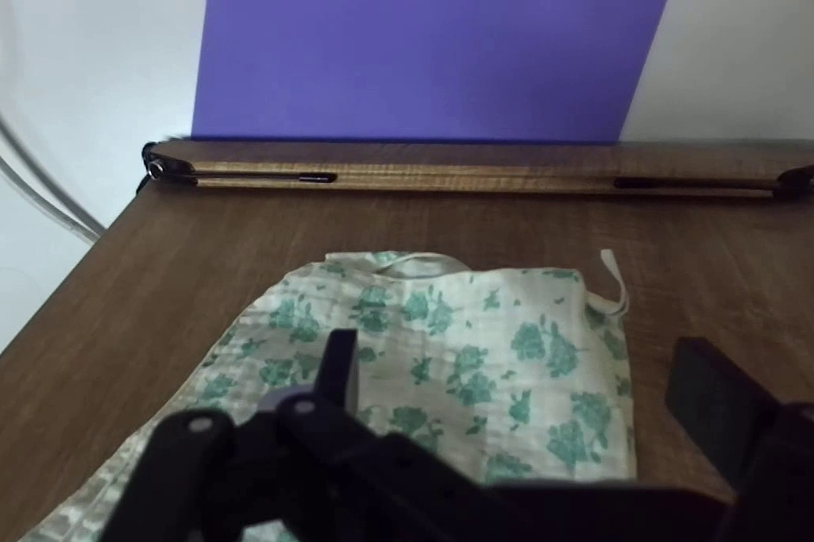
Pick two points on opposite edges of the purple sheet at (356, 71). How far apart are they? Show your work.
Physical span ~ 26.6 cm
Edge pixels: (199, 71), (640, 71)
Span in the image = 640 - 199 = 441 px
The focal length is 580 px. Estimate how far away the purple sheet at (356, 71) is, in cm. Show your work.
Distance from the camera = focal length * physical span / span in the image = 580 * 26.6 / 441 = 35.0 cm
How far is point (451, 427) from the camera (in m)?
0.203
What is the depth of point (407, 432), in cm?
19.9
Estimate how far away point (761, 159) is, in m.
0.317
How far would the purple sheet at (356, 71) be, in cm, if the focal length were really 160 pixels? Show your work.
Distance from the camera = focal length * physical span / span in the image = 160 * 26.6 / 441 = 9.7 cm
